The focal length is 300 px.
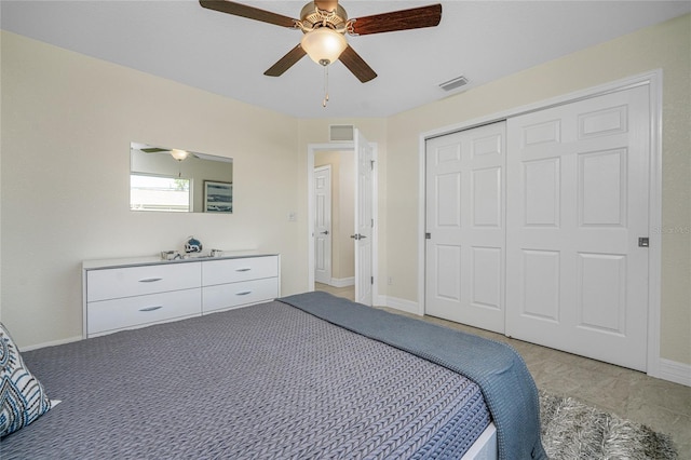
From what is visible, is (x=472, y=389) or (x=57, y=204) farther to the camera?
(x=57, y=204)

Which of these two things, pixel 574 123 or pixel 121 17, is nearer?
pixel 121 17

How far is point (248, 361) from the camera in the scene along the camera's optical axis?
111 cm

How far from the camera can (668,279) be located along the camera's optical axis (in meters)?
2.13

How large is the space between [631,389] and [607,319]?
54 cm

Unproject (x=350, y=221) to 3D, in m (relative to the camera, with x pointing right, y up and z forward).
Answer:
(0.09, 0.14, 5.43)

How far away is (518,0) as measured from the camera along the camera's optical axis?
1.93 m

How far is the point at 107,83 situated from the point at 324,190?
136 inches

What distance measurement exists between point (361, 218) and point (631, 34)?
2635 mm

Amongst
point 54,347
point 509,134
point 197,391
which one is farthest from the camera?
point 509,134

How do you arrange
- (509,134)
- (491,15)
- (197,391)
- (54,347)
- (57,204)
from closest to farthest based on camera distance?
(197,391) → (54,347) → (491,15) → (57,204) → (509,134)

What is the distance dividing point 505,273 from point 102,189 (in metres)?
3.77

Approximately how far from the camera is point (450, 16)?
6.75 ft

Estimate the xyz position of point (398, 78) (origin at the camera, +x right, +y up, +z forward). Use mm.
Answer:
(512, 1455, 2920)

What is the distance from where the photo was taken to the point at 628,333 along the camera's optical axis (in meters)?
2.28

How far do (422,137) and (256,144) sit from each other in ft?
6.53

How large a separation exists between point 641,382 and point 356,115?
3617mm

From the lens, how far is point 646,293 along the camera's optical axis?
2.21m

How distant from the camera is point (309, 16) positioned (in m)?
1.56

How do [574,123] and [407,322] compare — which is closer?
[407,322]

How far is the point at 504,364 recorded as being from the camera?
115cm

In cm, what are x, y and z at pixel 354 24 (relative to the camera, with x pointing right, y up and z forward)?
(5, 109, 161)

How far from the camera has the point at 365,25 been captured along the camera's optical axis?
1636 millimetres
